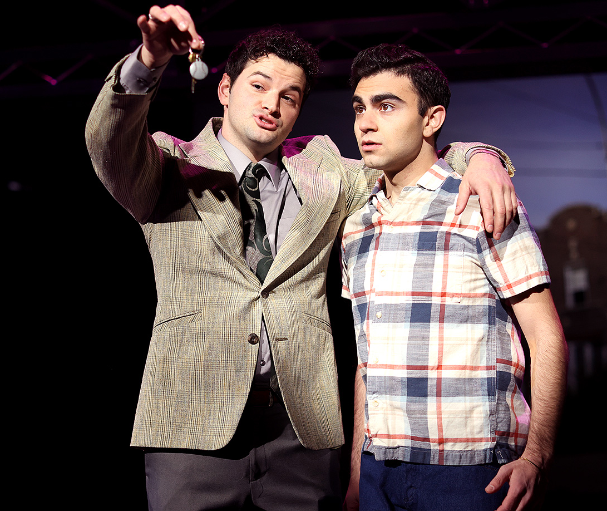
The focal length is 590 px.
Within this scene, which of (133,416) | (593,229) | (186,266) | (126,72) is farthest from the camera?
(593,229)

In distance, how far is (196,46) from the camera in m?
1.28

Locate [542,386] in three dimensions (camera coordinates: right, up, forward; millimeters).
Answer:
(576, -315, 1424)

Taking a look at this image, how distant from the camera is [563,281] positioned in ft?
55.9

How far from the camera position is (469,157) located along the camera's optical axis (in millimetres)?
1730

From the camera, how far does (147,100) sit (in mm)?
1385

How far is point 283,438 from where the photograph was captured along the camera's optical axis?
167cm

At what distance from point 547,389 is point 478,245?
0.38 meters

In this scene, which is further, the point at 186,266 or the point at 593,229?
the point at 593,229

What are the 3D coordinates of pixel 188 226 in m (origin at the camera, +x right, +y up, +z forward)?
(-0.32, 0.08, 1.65)

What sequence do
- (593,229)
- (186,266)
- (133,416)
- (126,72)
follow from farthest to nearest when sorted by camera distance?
(593,229)
(133,416)
(186,266)
(126,72)

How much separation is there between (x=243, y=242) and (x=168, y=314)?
0.96ft

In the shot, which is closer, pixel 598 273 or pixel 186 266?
pixel 186 266

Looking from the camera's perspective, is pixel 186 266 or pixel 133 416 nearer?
pixel 186 266

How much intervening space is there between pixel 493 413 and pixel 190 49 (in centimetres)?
112

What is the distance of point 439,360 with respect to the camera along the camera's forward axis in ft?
4.88

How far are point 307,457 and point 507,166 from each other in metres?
1.04

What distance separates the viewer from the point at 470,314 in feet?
4.91

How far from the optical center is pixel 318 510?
1.68 m

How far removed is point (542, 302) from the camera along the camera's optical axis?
144 centimetres

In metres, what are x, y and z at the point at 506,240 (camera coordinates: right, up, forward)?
(0.50, 0.04, 1.47)

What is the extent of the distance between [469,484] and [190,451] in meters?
0.72

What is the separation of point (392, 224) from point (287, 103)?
51 cm
